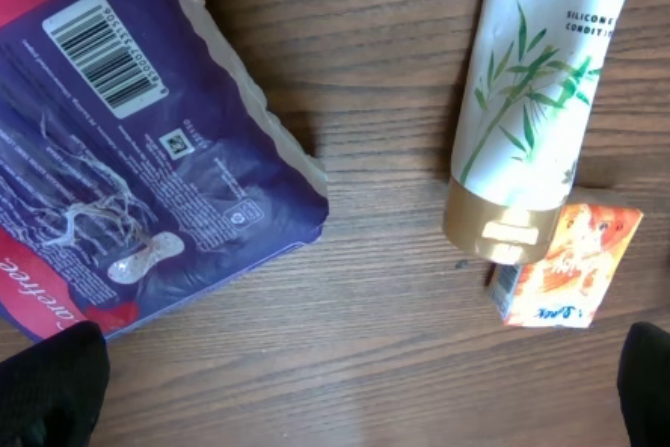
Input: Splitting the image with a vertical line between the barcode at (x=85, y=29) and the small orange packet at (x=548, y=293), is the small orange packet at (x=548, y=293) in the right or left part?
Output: right
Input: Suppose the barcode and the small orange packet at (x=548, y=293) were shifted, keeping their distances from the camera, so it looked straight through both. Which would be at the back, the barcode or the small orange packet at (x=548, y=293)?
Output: the small orange packet
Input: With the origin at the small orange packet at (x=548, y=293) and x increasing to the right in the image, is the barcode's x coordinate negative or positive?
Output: negative
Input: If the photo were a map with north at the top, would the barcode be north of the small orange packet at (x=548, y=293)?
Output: yes
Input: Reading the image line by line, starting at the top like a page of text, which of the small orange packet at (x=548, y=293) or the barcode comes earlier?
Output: the barcode
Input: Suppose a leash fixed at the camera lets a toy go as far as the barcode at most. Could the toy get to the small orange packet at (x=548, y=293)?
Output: no
